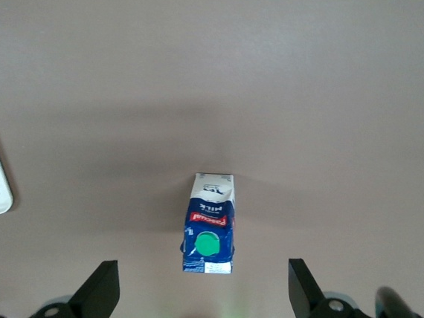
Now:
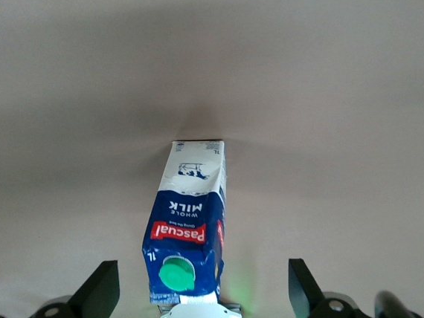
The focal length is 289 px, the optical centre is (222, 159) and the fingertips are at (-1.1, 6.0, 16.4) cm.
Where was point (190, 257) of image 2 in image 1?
[217, 232]
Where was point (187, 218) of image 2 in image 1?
[212, 213]
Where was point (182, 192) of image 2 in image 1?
[207, 200]
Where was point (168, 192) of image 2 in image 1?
[198, 198]
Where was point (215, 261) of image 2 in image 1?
[232, 239]
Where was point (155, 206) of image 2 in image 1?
[190, 205]
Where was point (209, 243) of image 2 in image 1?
[229, 225]
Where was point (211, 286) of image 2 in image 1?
[228, 256]
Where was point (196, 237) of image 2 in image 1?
[220, 223]
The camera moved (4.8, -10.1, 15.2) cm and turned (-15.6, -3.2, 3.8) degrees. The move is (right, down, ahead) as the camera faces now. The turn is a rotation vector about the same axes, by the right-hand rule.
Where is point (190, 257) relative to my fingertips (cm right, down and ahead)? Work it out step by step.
In image 1: (217, 232)
Lens distortion: small
Corrected for the turn = (217, 232) rotated by (15.6, 3.2, -3.8) degrees = (235, 152)
Shift in y = 152 - 257 = -105 px
Pixels from centre = 152 - 159 = -7 px
Depth = (focal length × move down - pixels from centre × move ahead) / shift = (289 × (-10.1) - (-7) × 15.2) / (-105) = (-2918.9 - (-106.4)) / (-105) = -2812.5 / (-105) = 26.8 cm
Right of the camera = (x - centre x) × depth / focal length = (190 - 222) × 26.8 / 289 = -3.0 cm
Down from the camera = (y - centre y) × depth / focal length = (257 - 159) × 26.8 / 289 = 9.1 cm
From the fingertips = (right, down, depth) - fingertips = (-3.0, 9.1, 26.8) - (-1.1, 6.0, 16.4) = (-1.9, 3.1, 10.4) cm
Is that point where the fingertips would close? no
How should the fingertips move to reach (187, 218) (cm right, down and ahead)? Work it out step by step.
In image 1: (212, 213)
Lens distortion: small
Corrected for the turn = (212, 213) rotated by (15.6, 3.2, -3.8) degrees = (229, 134)
Shift in y = 134 - 218 = -84 px
Pixels from centre = 134 - 159 = -25 px
Depth = (focal length × move down - pixels from centre × move ahead) / shift = (289 × (-10.1) - (-25) × 15.2) / (-84) = (-2918.9 - (-380)) / (-84) = -2538.9 / (-84) = 30.2 cm
Right of the camera = (x - centre x) × depth / focal length = (187 - 222) × 30.2 / 289 = -3.7 cm
Down from the camera = (y - centre y) × depth / focal length = (218 - 159) × 30.2 / 289 = 6.2 cm
From the fingertips = (right, down, depth) - fingertips = (-3.7, 6.2, 30.2) - (-1.1, 6.0, 16.4) = (-2.6, 0.2, 13.8) cm
Is that point where the fingertips would close? no
